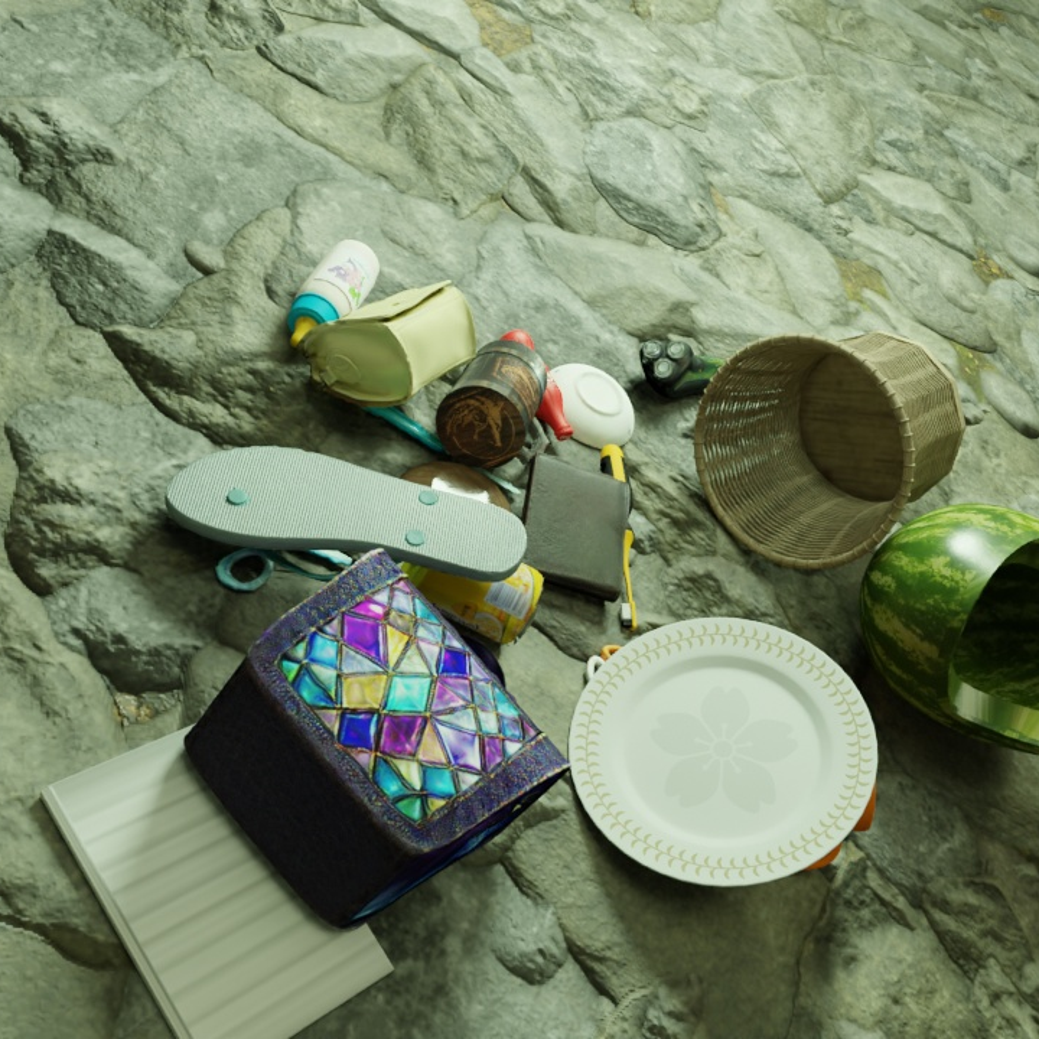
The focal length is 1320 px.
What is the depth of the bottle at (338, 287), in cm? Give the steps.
Opposite edges: (370, 247), (291, 344)
Real span across the view ≈ 11.1 cm
Span in pixels = √((370 - 291)² + (344 - 247)²) = 125 px
Distance from the camera = focal length × real span / span in pixels = 1320 × 11.1 / 125 = 117.2 cm
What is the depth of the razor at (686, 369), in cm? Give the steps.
Opposite edges: (640, 362), (724, 362)
Real span across the view ≈ 8.8 cm
Span in pixels = 724 - 640 = 84 px
Distance from the camera = focal length × real span / span in pixels = 1320 × 8.8 / 84 = 138.3 cm
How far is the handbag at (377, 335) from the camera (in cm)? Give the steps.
Opposite edges: (312, 378), (470, 309)
Real span across the view ≈ 14.7 cm
Span in pixels = √((470 - 312)² + (378 - 309)²) = 172 px
Distance from the camera = focal length × real span / span in pixels = 1320 × 14.7 / 172 = 112.8 cm
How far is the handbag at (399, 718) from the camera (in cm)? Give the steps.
Opposite edges: (270, 625), (462, 859)
Real span across the view ≈ 20.8 cm
Span in pixels = √((462 - 270)² + (859 - 625)²) = 303 px
Distance from the camera = focal length × real span / span in pixels = 1320 × 20.8 / 303 = 90.6 cm
